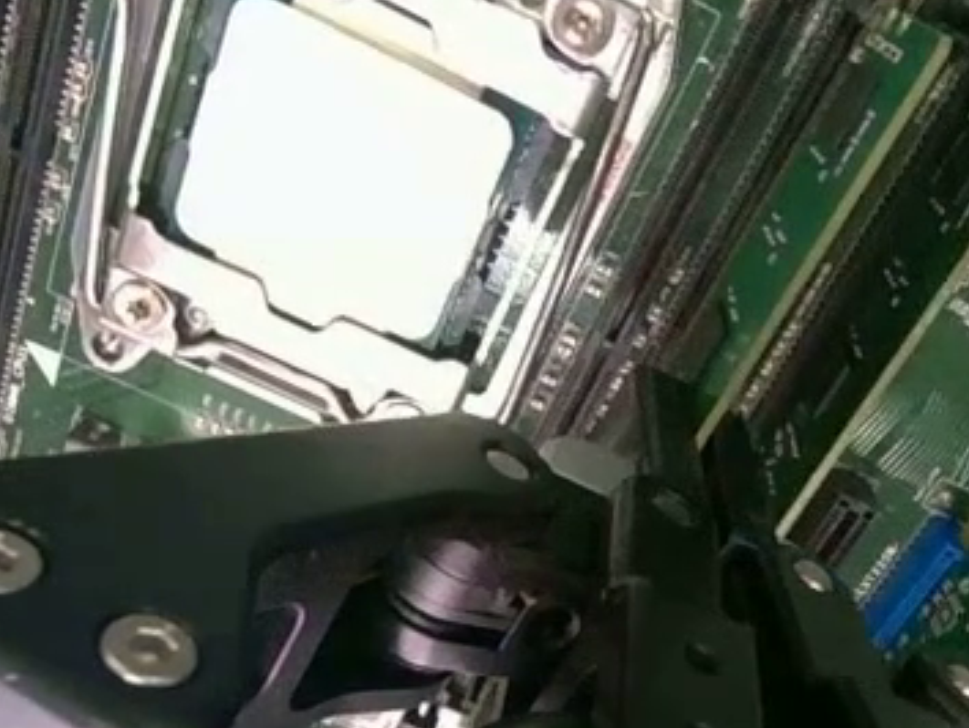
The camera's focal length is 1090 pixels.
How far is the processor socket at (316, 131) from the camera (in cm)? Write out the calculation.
Physical size ~ 7.6 cm
Opposite edges: (110, 90), (617, 191)
Size in the image = sqrt((617 - 110)**2 + (191 - 90)**2) = 517 px
Distance from the camera = focal length * physical size / size in the image = 1090 * 7.6 / 517 = 16.0 cm
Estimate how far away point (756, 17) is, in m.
0.150
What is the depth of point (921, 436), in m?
0.181
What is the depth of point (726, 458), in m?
0.145
